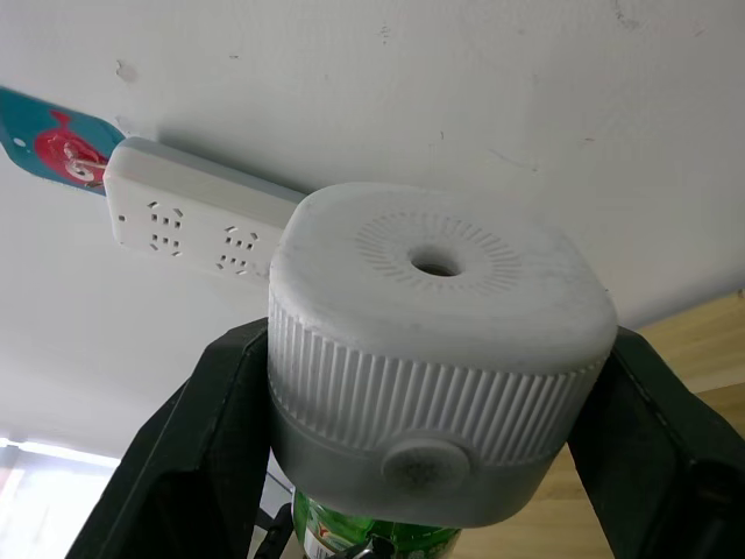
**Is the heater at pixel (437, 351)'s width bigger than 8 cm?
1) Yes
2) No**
2

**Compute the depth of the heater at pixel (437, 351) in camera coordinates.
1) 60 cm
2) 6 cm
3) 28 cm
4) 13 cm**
2

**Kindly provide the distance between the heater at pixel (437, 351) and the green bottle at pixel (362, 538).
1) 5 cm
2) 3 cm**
1

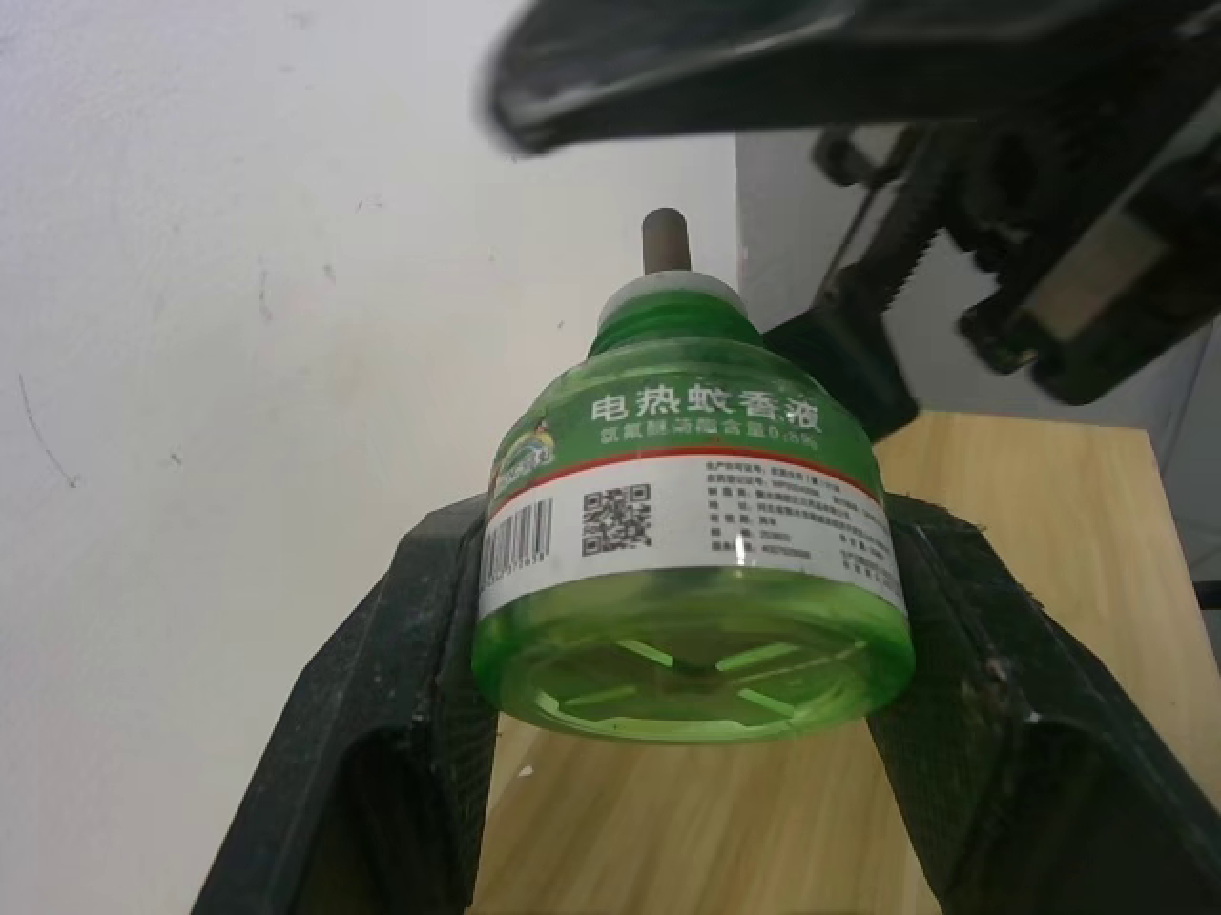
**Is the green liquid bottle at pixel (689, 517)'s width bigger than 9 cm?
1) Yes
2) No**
2

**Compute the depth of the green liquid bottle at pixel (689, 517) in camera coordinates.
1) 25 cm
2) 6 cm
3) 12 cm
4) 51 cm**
2

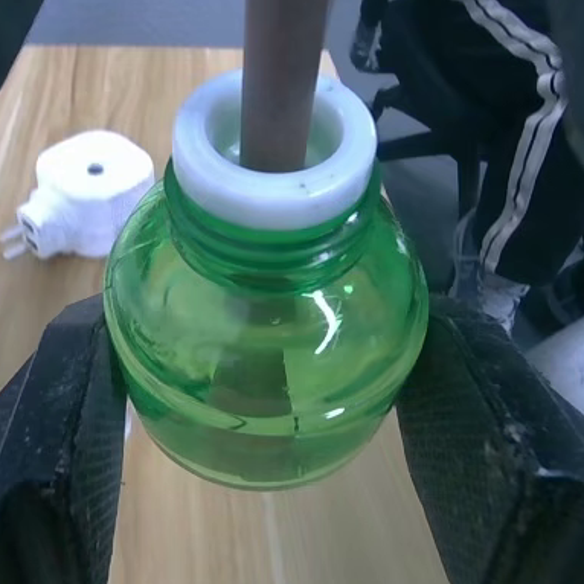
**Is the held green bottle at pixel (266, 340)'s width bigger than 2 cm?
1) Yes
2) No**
1

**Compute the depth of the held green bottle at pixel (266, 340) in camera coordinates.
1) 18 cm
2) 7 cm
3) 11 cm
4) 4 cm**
2

